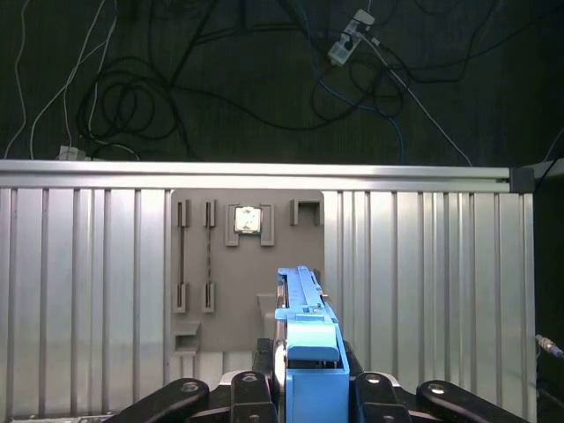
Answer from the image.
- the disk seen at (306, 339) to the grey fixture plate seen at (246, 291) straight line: 36 centimetres
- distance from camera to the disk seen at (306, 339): 11 centimetres
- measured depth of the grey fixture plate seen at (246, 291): 47 centimetres
